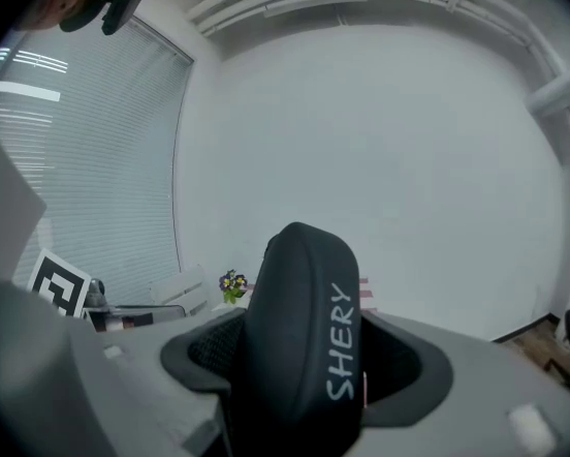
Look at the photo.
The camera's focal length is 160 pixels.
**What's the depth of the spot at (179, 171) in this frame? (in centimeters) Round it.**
~83 centimeters

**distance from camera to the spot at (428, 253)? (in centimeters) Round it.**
~62 centimeters

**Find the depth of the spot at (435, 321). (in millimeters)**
~595 millimeters

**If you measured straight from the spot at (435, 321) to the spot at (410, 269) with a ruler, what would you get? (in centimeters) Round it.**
~42 centimeters

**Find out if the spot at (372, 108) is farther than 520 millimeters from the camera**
Yes

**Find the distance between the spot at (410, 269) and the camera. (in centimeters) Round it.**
~65 centimeters

